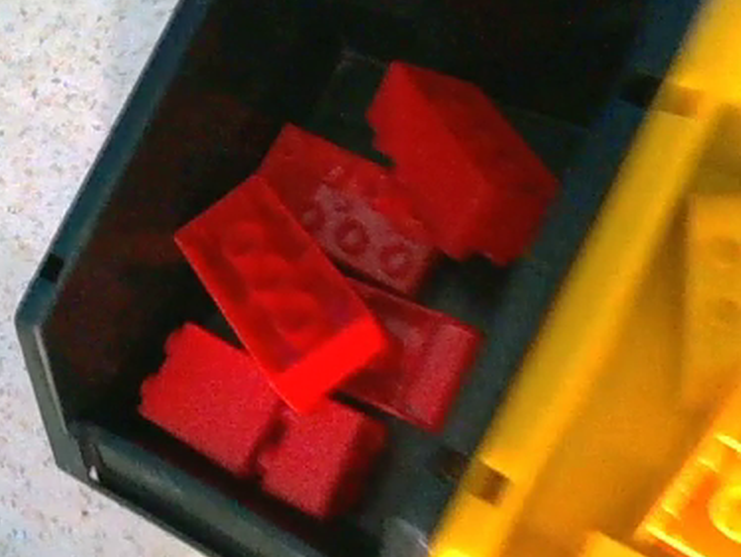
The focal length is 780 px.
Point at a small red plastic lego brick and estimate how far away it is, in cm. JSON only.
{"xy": [480, 185], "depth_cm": 19.8}
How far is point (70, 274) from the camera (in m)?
0.20
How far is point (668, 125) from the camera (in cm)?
15.9
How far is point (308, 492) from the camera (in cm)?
21.5
